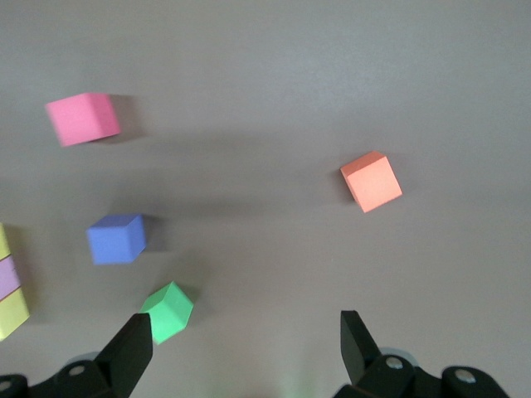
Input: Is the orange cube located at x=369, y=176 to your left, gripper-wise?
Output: No
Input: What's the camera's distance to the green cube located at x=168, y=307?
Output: I'd say 52 cm.
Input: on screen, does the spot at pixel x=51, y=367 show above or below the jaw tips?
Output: In the image, the spot at pixel x=51, y=367 is below the jaw tips.
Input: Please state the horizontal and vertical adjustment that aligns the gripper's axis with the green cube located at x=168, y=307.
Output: It's 15 cm left and 15 cm down.
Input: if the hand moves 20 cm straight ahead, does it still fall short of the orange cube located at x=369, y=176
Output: Yes
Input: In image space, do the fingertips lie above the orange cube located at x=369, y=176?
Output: No.
